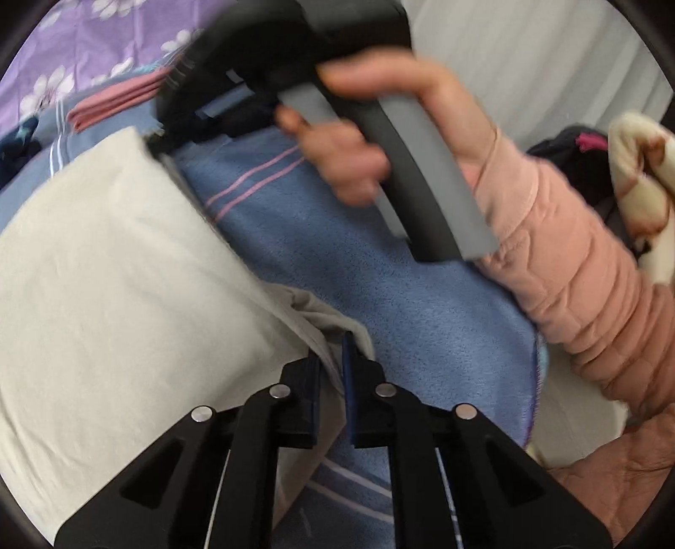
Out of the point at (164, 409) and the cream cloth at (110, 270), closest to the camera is the point at (164, 409).
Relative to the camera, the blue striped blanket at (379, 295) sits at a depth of 16.6 cm.
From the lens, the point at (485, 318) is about 19.0 cm away.
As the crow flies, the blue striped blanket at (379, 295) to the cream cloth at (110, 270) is 17.6 cm.
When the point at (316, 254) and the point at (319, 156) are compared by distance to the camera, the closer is the point at (319, 156).
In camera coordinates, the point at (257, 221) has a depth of 16.7 cm.
